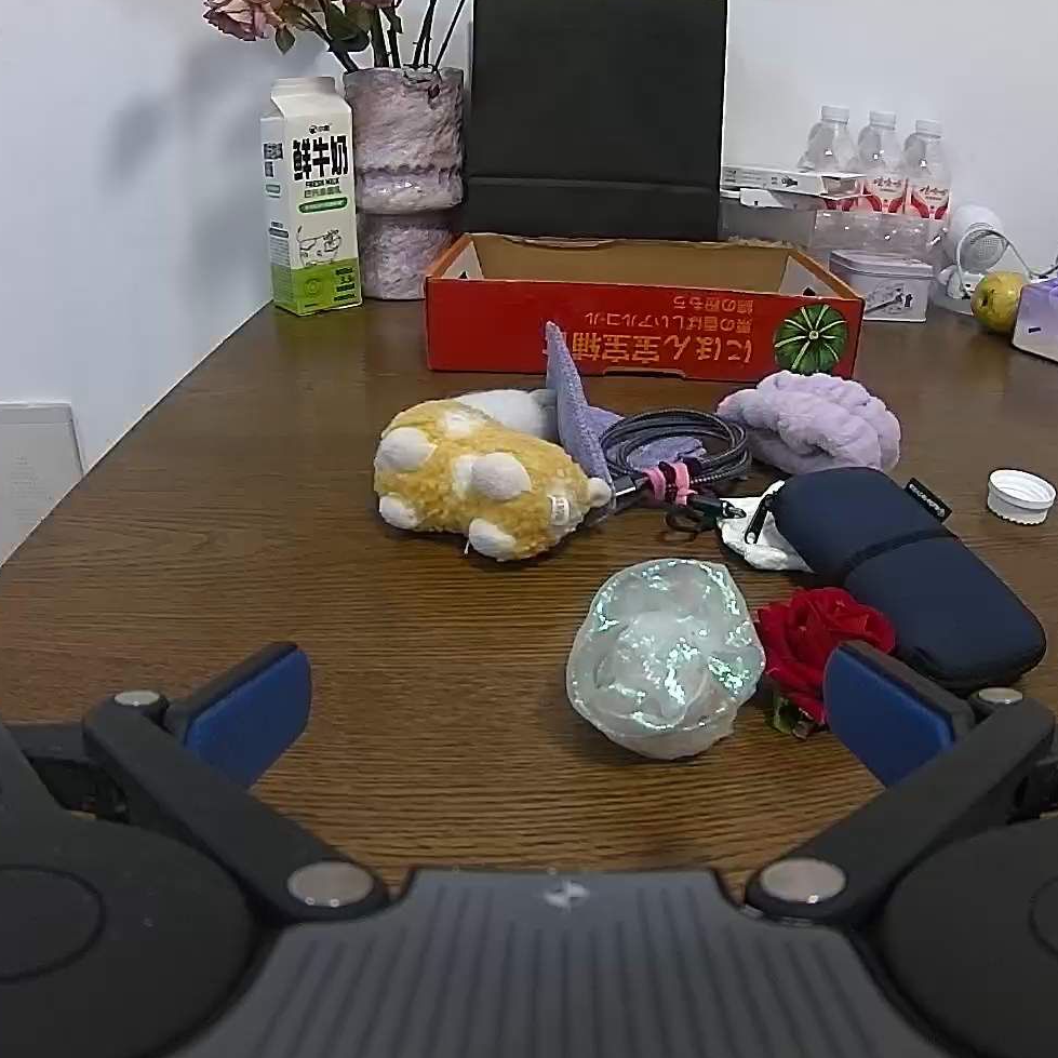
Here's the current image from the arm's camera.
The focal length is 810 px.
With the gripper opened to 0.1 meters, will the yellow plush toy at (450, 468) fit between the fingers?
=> yes
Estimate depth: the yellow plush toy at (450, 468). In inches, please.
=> 13.7 inches or so.
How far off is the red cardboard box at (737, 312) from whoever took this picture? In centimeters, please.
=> Around 57.0 centimeters.
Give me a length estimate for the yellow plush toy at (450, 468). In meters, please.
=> I'd put the yellow plush toy at (450, 468) at 0.096 meters.
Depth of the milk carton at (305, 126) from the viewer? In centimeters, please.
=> Depth: 68.7 centimeters.
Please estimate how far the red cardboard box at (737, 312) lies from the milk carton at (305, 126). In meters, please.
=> The distance is about 0.438 meters.
